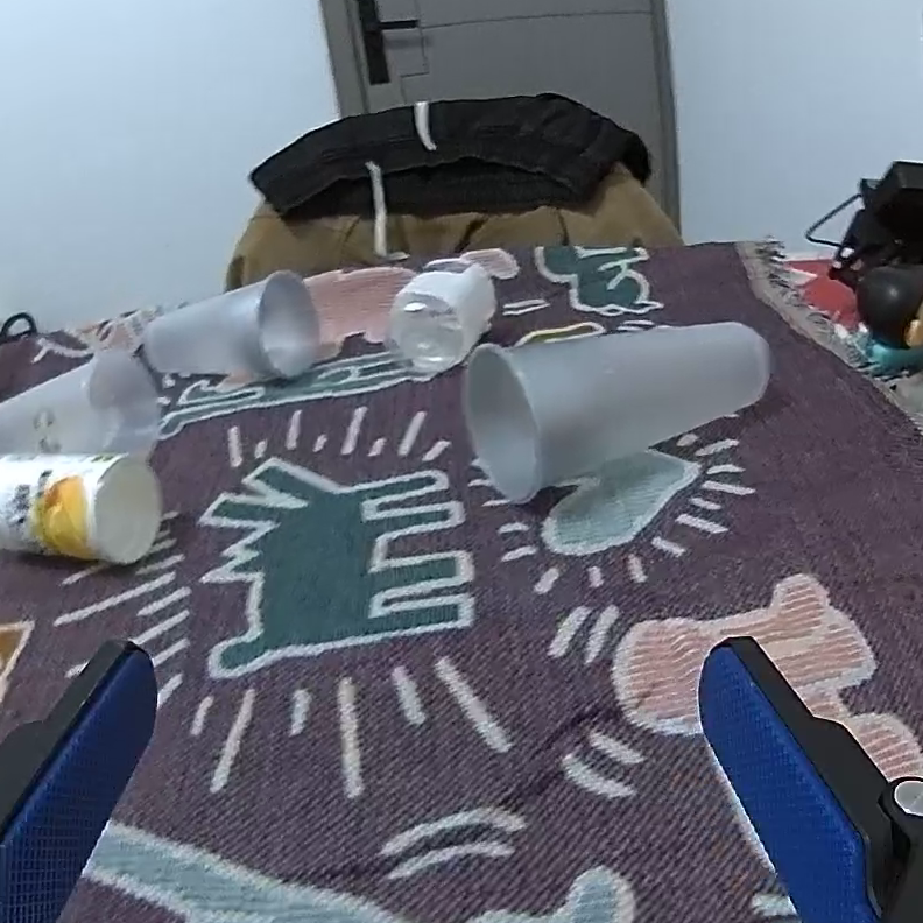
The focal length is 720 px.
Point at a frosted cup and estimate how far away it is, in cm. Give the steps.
Location: (614, 400)
Opposite edges: (611, 332), (625, 460)
Apparent size = √((625 - 611)² + (460 - 332)²) = 129 px
True size ≈ 7.1 cm
Distance = focal length · true size / apparent size = 720 · 7.1 / 129 = 39.6 cm
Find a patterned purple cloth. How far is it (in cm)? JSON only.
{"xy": [416, 697], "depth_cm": 29.2}
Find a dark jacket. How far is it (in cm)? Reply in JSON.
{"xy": [451, 161], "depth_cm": 82.8}
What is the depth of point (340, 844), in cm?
23.4
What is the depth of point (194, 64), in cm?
160.4
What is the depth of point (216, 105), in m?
1.665
